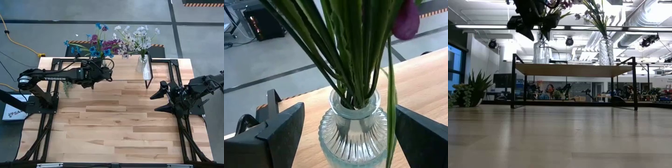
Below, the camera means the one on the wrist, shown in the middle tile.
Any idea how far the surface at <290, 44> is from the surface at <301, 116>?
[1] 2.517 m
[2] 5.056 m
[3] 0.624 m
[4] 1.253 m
[1] 2.517 m

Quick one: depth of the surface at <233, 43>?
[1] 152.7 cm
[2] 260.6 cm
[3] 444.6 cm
[2] 260.6 cm

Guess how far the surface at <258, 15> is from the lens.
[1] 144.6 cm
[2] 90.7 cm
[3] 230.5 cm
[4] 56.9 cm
[3] 230.5 cm

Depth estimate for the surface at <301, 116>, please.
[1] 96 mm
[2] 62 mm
[1] 96 mm

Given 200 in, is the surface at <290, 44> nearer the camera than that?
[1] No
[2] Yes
[2] Yes

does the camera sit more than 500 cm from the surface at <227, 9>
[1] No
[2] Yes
[1] No

